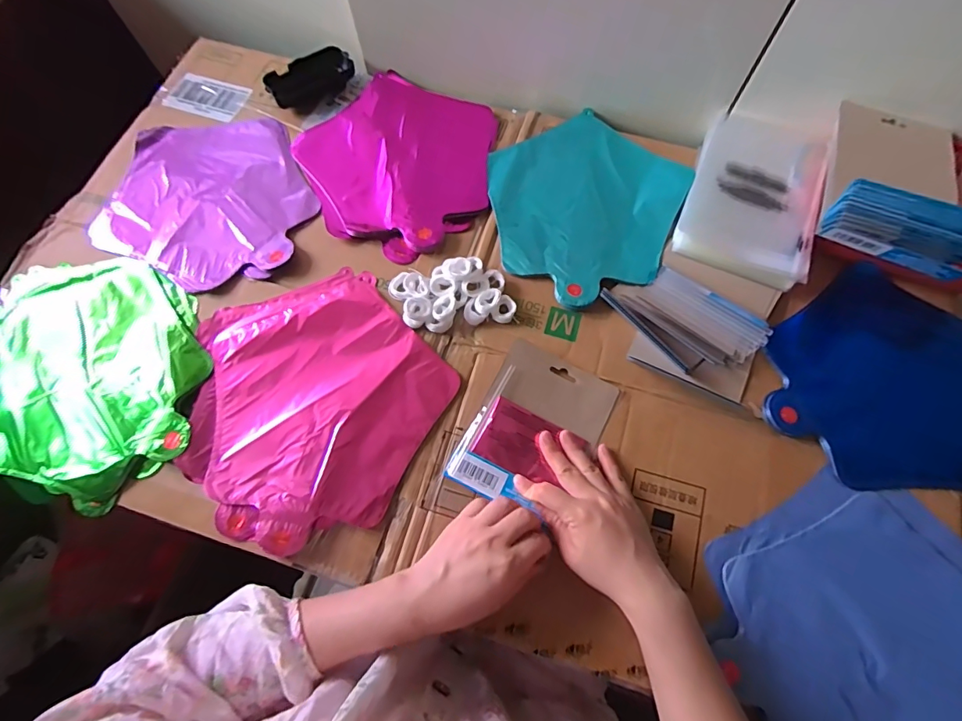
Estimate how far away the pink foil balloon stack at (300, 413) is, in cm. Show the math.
Edges: (199, 391), (459, 389)
Physical size ≈ 25.0 cm
Size in the image = √((459 - 199)² + (391 - 389)²) = 260 px
Focal length ≈ 470 px
Distance = focal length · physical size / size in the image = 470 · 25.0 / 260 = 45.2 cm
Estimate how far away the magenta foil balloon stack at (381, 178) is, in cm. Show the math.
Edges: (327, 231), (488, 107)
Physical size ≈ 23.9 cm
Size in the image = √((488 - 327)² + (231 - 107)²) = 203 px
Distance = focal length · physical size / size in the image = 470 · 23.9 / 203 = 55.3 cm
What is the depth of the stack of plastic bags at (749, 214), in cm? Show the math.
Edges: (782, 126), (733, 273)
Physical size ≈ 17.0 cm
Size in the image = √((782 - 733)² + (273 - 126)²) = 155 px
Distance = focal length · physical size / size in the image = 470 · 17.0 / 155 = 51.5 cm
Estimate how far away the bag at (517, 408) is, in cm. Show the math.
Edges: (563, 361), (486, 497)
Physical size ≈ 14.9 cm
Size in the image = √((563 - 486)² + (497 - 361)²) = 156 px
Distance = focal length · physical size / size in the image = 470 · 14.9 / 156 = 44.9 cm
